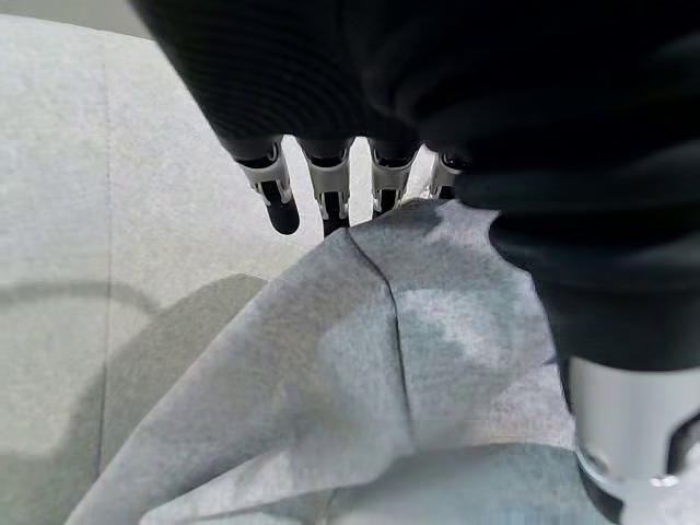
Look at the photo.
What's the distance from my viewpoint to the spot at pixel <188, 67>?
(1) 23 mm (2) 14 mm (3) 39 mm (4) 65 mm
4
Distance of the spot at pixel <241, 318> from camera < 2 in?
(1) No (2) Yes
1
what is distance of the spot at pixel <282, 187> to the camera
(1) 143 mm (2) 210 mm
1
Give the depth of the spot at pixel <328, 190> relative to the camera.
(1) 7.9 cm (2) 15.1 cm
2
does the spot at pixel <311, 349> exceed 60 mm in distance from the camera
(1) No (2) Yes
2
